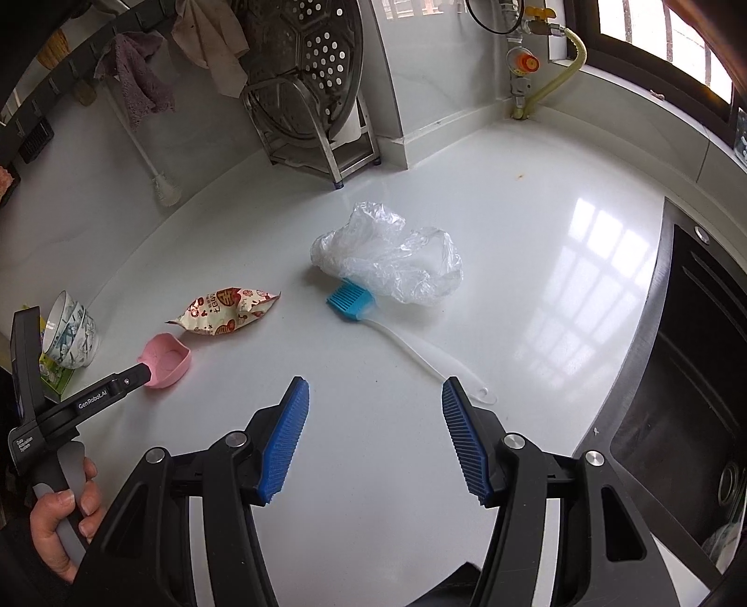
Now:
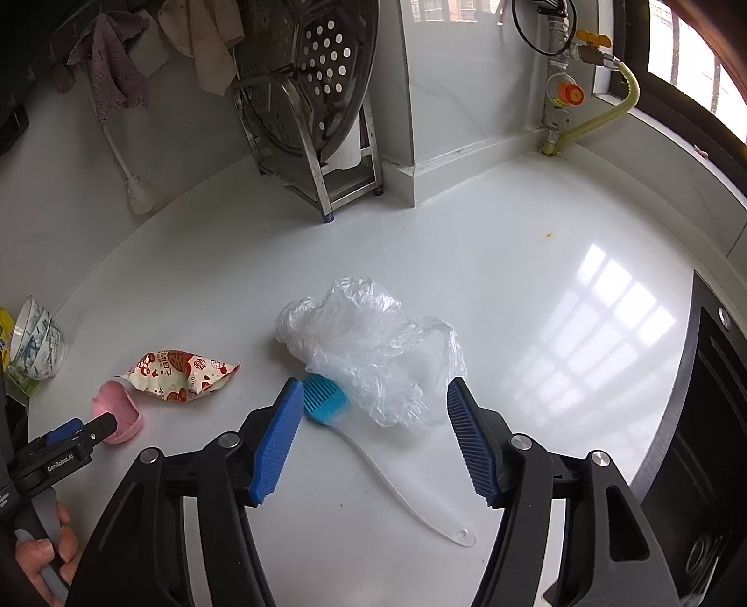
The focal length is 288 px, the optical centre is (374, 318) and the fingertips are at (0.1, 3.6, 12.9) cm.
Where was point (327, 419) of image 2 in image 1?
[358, 313]
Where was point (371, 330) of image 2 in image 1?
[386, 237]
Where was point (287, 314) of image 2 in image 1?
[319, 241]
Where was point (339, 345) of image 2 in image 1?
[363, 251]
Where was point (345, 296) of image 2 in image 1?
[364, 212]
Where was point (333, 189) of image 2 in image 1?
[341, 162]
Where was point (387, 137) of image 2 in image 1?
[378, 118]
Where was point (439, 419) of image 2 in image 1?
[446, 291]
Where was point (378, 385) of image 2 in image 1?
[396, 273]
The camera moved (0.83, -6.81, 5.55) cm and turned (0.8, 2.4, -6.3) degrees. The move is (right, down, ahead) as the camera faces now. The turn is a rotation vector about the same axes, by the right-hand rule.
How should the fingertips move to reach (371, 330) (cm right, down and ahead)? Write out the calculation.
In image 1: (386, 237)
Lens distortion: small
Corrected for the turn = (386, 237) rotated by (-0.8, -2.4, 6.3) degrees = (382, 243)
Shift in y = 243 - 330 = -87 px
Pixels from centre = 243 - 318 = -75 px
Depth = (focal length * move down - pixels from centre * move ahead) / shift = (288 * (-6.81) - (-75) * 5.55) / (-87) = (-1961.28 - (-416.25)) / (-87) = -1545.03 / (-87) = 17.8 cm
Right of the camera = (x - centre x) * depth / focal length = (371 - 374) * 17.8 / 288 = -0.2 cm
Down from the camera = (y - centre y) * depth / focal length = (330 - 318) * 17.8 / 288 = 0.7 cm
Offset = (right, down, depth) - fingertips = (-0.2, 0.7, 17.8) - (0.1, 3.6, 12.9) = (-0.3, -2.9, 4.9) cm
Would closing now pinch that exact spot? no
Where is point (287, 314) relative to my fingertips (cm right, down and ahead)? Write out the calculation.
In image 1: (319, 241)
Lens distortion: small
Corrected for the turn = (319, 241) rotated by (-0.8, -2.4, 6.3) degrees = (315, 238)
Shift in y = 238 - 314 = -76 px
Pixels from centre = 238 - 318 = -80 px
Depth = (focal length * move down - pixels from centre * move ahead) / shift = (288 * (-6.81) - (-80) * 5.55) / (-76) = (-1961.28 - (-444)) / (-76) = -1517.28 / (-76) = 20.0 cm
Right of the camera: about -6.3 cm
Down from the camera: about -0.3 cm
Offset = (right, down, depth) - fingertips = (-6.3, -0.3, 20.0) - (0.1, 3.6, 12.9) = (-6.4, -3.9, 7.1) cm
Would closing now pinch that exact spot? no
